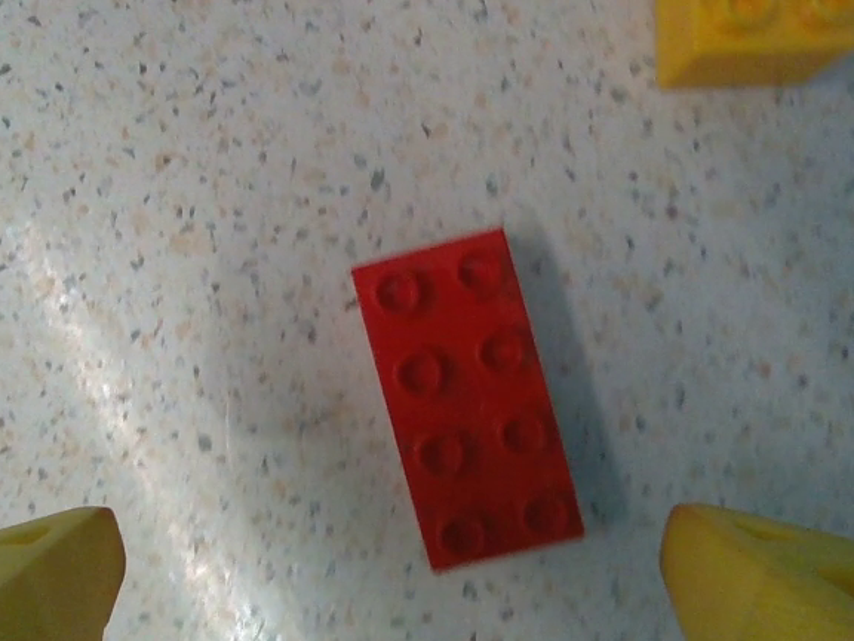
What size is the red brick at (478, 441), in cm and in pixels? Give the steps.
Actual size ≈ 6.2 cm
Endpoints: (427, 248), (509, 553)
Size in the image = √((509 − 427)² + (553 − 248)²) = 316 px
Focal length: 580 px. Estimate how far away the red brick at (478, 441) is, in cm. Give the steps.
Distance = focal length × actual size / size in the image = 580 × 6.2 / 316 = 11.4 cm
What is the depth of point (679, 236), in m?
0.130
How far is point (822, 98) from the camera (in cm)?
12.8
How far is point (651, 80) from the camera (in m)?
0.131
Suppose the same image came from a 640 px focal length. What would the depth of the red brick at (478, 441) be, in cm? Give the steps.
Distance = focal length × actual size / size in the image = 640 × 6.2 / 316 = 12.6 cm
